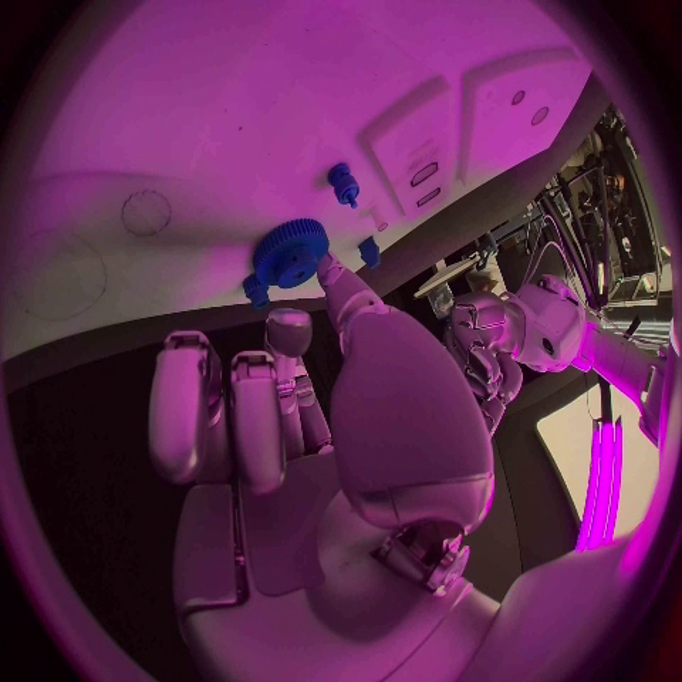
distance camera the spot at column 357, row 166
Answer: About 0.097 m
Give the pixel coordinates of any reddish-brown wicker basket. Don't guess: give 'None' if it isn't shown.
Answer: None
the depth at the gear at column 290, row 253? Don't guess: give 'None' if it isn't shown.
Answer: About 0.126 m
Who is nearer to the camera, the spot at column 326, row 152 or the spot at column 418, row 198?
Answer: The spot at column 326, row 152
